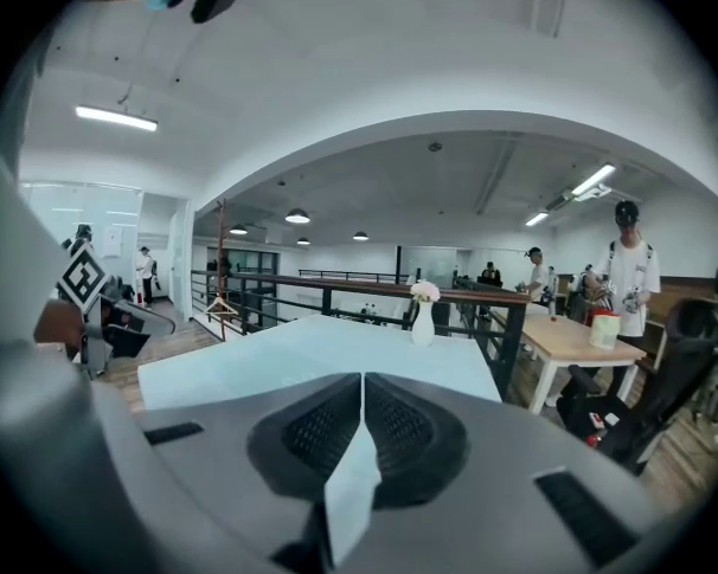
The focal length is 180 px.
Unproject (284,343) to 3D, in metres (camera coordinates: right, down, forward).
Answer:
(-0.316, 0.243, 0.716)

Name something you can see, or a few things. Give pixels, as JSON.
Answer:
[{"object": "wooden table", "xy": [582, 339]}]

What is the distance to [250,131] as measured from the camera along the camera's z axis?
178.5 cm

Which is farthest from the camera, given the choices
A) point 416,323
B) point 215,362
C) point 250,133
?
point 250,133

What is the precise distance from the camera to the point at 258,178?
1767 millimetres

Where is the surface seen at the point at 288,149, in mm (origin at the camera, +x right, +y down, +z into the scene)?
(-683, -1316, 1397)

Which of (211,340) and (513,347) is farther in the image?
(211,340)

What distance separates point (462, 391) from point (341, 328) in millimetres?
666

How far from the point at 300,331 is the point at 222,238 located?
1.375m

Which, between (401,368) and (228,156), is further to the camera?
(228,156)

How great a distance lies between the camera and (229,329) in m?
2.351

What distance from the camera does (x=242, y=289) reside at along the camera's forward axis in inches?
75.40

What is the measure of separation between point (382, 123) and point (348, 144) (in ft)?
1.183

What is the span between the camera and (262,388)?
0.416 metres

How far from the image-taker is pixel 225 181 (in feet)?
6.632

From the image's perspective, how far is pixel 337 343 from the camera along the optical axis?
759 millimetres

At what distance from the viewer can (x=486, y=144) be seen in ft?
7.366

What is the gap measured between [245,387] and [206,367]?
18.7 centimetres
